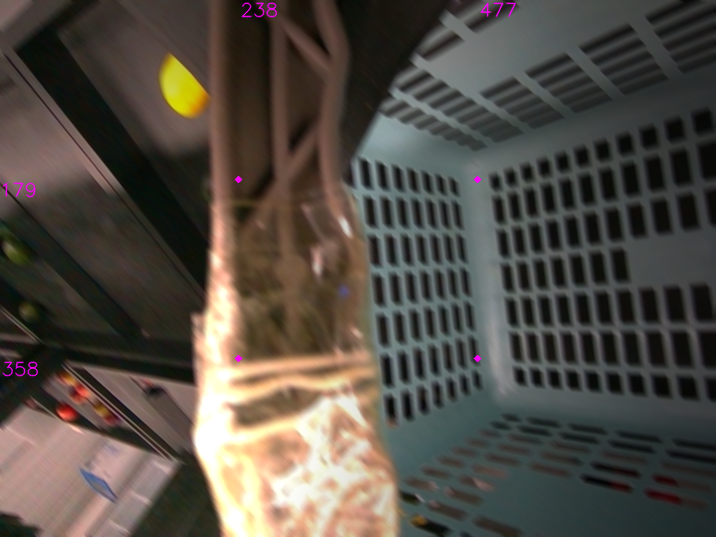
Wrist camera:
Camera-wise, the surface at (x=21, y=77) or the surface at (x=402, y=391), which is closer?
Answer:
surface at (x=402, y=391)
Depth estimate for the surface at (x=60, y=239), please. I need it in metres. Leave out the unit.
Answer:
1.267
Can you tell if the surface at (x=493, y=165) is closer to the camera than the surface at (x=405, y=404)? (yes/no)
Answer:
No.
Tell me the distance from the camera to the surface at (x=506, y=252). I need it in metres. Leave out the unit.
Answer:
0.335
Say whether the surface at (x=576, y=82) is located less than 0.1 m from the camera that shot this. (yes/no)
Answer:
No.
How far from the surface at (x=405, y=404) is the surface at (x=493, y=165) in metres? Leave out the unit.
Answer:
0.189
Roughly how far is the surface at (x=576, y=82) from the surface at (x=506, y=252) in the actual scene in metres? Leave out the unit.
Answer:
0.125
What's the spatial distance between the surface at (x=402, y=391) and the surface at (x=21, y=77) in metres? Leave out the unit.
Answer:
0.781
